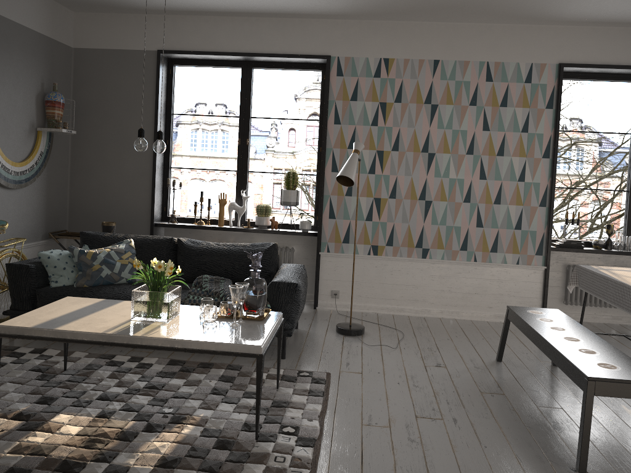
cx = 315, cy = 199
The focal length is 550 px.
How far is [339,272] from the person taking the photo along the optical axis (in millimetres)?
5682

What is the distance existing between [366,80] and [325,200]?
1.30 m

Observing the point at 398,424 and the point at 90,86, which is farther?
the point at 90,86

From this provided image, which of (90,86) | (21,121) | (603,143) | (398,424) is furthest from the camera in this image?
(603,143)

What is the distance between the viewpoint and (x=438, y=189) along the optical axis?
557cm

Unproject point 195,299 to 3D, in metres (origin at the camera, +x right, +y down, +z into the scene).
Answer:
(-0.91, 0.76, 4.13)

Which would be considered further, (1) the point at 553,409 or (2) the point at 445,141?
(2) the point at 445,141

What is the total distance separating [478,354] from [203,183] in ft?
112

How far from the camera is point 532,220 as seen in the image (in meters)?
5.50

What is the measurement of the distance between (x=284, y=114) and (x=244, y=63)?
1226 inches

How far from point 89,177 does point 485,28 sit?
4423mm

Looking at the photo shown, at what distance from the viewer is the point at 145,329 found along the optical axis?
116 inches

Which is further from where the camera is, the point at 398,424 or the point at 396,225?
the point at 396,225

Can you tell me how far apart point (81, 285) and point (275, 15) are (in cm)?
319

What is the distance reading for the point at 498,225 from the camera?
553cm

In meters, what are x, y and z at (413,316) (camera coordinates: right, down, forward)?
(1.01, 1.20, 5.60)

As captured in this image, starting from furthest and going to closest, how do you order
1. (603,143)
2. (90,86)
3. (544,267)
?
1. (603,143)
2. (90,86)
3. (544,267)

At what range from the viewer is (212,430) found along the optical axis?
2.87 m

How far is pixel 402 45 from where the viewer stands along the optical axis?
5542 mm

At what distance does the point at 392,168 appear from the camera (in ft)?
18.4

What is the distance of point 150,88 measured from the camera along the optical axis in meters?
5.79

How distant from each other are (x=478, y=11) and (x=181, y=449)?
4.42 meters

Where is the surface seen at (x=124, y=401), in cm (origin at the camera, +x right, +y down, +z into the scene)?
(-111, 118, 316)
